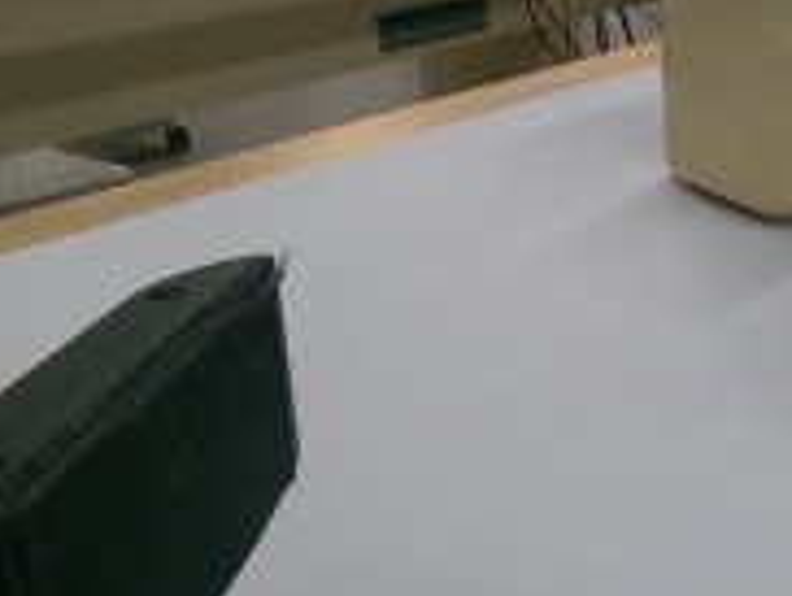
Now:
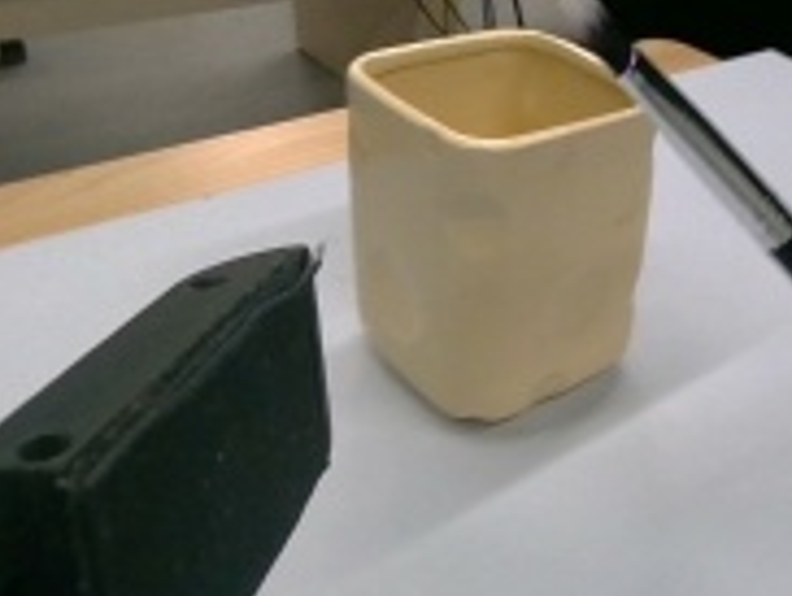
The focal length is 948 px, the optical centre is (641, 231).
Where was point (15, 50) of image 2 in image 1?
[180, 137]
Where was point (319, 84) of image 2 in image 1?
hidden
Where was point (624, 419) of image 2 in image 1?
out of view
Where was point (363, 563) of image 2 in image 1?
[733, 305]
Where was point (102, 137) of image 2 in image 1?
hidden
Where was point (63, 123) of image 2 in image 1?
hidden
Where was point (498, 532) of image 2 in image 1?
out of view
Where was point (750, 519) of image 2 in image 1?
out of view
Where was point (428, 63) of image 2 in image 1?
out of view
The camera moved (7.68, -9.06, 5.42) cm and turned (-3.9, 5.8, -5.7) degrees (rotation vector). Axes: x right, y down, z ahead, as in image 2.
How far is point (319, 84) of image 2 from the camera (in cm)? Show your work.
Same point in image 1: hidden, so can't triangulate
Depth: about 204.8 cm
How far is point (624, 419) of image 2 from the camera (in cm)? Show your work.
Same point in image 1: out of view, so can't triangulate
Depth: about 33.4 cm
